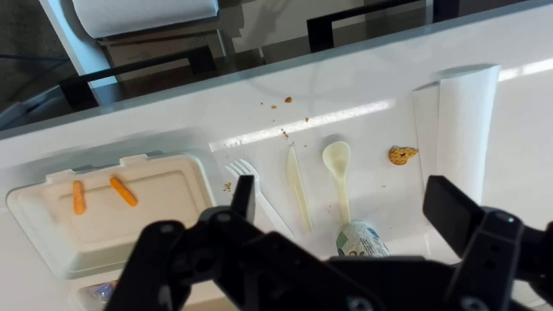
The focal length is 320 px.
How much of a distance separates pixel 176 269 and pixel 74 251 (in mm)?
417

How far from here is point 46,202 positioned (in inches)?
15.50

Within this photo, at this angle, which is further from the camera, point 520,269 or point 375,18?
point 375,18

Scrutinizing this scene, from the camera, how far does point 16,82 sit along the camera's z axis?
1.086 metres

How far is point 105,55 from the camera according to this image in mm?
649

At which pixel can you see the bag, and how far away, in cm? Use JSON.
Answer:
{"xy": [103, 292], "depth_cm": 44.8}

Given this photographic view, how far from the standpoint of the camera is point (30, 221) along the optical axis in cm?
38.1

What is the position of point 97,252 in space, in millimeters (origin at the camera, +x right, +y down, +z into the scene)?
(-246, 130, 431)

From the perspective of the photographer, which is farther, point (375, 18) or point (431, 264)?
point (375, 18)

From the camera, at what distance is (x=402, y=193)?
45.4 cm

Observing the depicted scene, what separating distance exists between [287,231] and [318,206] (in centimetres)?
6.0

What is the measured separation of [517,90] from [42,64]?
1.302 m

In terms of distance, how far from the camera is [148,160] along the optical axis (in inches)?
14.12

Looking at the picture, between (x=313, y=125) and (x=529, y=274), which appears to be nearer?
(x=529, y=274)

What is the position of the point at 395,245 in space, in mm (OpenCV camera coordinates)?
(185, 142, 506)

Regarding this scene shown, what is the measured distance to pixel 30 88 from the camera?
3.605 ft

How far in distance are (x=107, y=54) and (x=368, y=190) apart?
1.895 feet

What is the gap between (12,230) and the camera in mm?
415
